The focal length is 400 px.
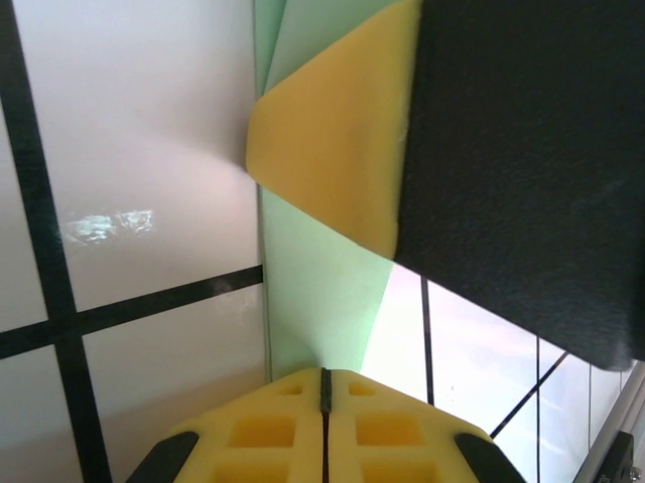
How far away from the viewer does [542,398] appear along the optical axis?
0.713ft

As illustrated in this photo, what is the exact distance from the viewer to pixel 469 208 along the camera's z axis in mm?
50

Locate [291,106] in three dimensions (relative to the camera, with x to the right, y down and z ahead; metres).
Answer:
(-0.005, -0.023, 0.067)

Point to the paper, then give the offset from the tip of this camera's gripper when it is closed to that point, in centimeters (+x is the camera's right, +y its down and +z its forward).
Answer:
(318, 292), offset (-0.2, -2.3, 0.1)

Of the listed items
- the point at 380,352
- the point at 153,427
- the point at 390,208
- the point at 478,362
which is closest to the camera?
the point at 390,208

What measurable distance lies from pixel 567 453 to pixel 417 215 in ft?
0.944

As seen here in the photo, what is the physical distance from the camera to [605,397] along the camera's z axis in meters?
0.317

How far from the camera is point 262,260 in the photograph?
8.8cm

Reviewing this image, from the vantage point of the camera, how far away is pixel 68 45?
0.201ft

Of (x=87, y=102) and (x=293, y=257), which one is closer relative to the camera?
(x=87, y=102)

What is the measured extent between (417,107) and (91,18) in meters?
0.054

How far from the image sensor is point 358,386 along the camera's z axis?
0.081 metres

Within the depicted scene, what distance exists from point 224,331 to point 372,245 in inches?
1.67

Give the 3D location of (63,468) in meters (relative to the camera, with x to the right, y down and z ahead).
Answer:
(-0.042, 0.037, 0.064)

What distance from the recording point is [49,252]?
0.201ft

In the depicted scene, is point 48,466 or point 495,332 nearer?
point 48,466

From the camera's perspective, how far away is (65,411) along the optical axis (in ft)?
0.210

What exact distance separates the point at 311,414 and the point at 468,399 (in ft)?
0.364
